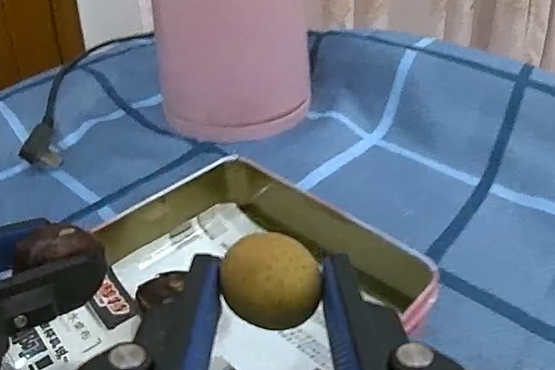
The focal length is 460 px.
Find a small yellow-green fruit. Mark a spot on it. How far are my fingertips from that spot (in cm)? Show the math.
Where the fingertips would meet: pixel (270, 280), depth: about 12.9 cm
Small yellow-green fruit: pixel (269, 275), depth: about 10.8 cm
Ahead = object depth - fingertip depth = 10.8 - 12.9 = -2.1 cm
Right of the fingertips: about 0.0 cm
Down from the fingertips: about -0.7 cm
Straight-line distance = sqrt(ahead^2 + right^2 + down^2) = sqrt((-2.1)^2 + 0.0^2 + (-0.7)^2) = 2.2 cm
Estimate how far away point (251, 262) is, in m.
0.110
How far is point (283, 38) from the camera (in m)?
0.368
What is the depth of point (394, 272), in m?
0.222
